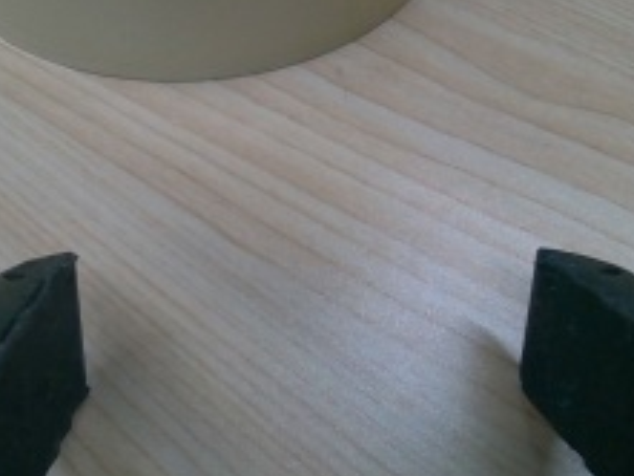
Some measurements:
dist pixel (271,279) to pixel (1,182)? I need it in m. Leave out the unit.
0.057
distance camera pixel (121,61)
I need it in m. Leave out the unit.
0.128
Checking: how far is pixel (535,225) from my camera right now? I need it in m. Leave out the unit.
0.124
